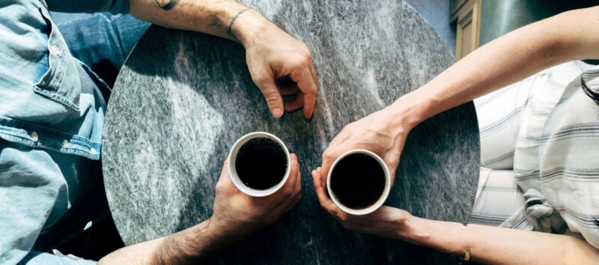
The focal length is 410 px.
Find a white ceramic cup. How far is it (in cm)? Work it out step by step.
Position in the image: (380, 198)
Endpoints: (350, 213), (373, 153)
Span in pixels = √((373 - 350)² + (213 - 153)²) = 64 px
Real span ≈ 8.5 cm
Depth = focal length × real span / span in pixels = 410 × 8.5 / 64 = 54.5 cm
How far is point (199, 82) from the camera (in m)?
0.683
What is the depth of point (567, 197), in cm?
65.4
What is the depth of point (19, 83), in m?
0.621
